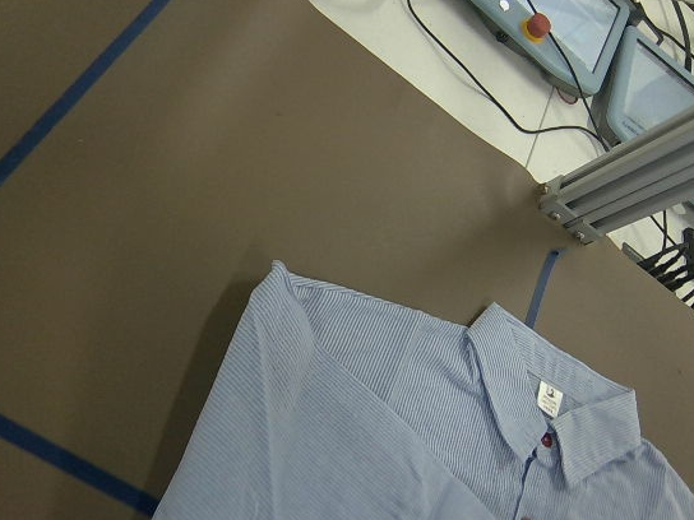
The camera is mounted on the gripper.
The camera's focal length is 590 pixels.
(1) distance from camera to pixel (207, 204)?
A) 20.3 cm
B) 41.6 cm
Solution: B) 41.6 cm
(2) Range to pixel (521, 352)?
A) 50.1 cm
B) 29.6 cm
Solution: A) 50.1 cm
(3) Depth to pixel (237, 33), please.
A) 47.3 cm
B) 27.9 cm
Solution: A) 47.3 cm
(4) At what distance from the camera does pixel (342, 240) appear?
A) 72.6 cm
B) 28.9 cm
C) 45.8 cm
D) 18.3 cm
Solution: C) 45.8 cm
(5) Need to know the nearer one: pixel (477, 43) or pixel (305, 354).
A) pixel (477, 43)
B) pixel (305, 354)
Solution: B) pixel (305, 354)
(6) What's the camera depth reading for pixel (198, 464)?
A) 74.2 cm
B) 155.5 cm
C) 35.4 cm
D) 325.8 cm
Solution: C) 35.4 cm
(7) Kindly provide the distance between pixel (305, 354) and pixel (237, 33).
A) 12.9 cm
B) 52.5 cm
C) 26.0 cm
D) 6.4 cm
Solution: C) 26.0 cm
